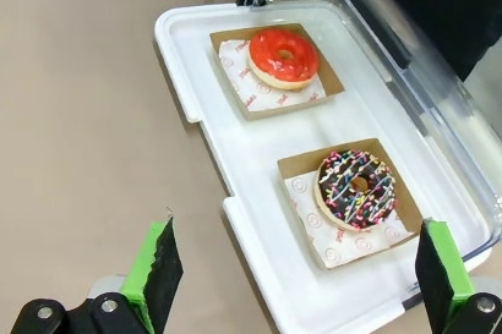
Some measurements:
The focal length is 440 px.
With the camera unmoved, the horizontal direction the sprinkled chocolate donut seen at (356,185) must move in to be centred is left.
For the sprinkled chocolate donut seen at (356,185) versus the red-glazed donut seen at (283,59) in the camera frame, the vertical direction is down.
